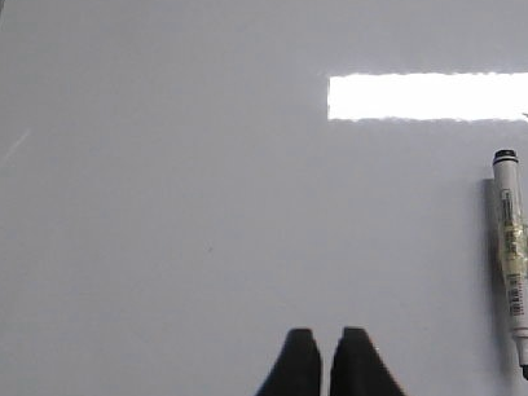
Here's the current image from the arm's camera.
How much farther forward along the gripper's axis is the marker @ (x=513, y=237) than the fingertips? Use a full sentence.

Along where the gripper points, the separation between its tips and the marker @ (x=513, y=237) is 23.9cm.

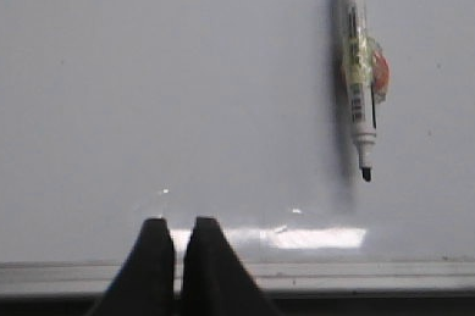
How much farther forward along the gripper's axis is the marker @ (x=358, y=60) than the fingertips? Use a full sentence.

Along where the gripper points, the separation between its tips and the marker @ (x=358, y=60) is 23.9cm.

